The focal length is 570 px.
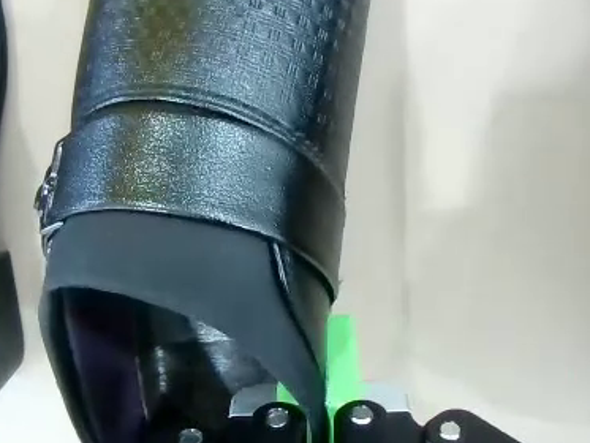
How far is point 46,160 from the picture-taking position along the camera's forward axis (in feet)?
0.72

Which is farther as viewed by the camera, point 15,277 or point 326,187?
point 15,277

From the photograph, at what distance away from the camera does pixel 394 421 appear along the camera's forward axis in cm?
10.3

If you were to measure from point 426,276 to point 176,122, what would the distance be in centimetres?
11.6

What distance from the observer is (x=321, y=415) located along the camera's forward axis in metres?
0.11

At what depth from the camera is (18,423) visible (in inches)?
11.14

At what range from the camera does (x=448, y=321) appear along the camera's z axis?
7.89 inches

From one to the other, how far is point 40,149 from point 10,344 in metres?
0.10

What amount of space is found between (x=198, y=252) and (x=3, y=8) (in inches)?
6.61

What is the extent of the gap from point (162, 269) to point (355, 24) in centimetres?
8.1

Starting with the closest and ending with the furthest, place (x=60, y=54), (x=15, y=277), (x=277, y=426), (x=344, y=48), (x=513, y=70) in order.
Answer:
1. (x=277, y=426)
2. (x=344, y=48)
3. (x=513, y=70)
4. (x=60, y=54)
5. (x=15, y=277)

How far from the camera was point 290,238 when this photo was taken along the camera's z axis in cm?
11.2

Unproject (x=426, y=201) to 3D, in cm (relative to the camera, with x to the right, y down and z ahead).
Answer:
(4.4, -0.6, 18.8)

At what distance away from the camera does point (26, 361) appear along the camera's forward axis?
262 millimetres

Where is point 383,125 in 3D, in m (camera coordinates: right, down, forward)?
(0.029, -0.031, 0.182)

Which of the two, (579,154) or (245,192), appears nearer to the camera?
(245,192)

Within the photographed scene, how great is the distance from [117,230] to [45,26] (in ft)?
0.46

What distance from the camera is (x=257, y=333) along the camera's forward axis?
0.10 metres

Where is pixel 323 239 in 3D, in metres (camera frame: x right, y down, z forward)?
(0.006, 0.004, 0.120)

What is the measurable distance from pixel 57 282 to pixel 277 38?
0.07m

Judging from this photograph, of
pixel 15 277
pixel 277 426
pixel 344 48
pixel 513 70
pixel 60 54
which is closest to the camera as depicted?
pixel 277 426

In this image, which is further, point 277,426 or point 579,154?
point 579,154

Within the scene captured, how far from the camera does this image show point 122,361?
13.5 cm
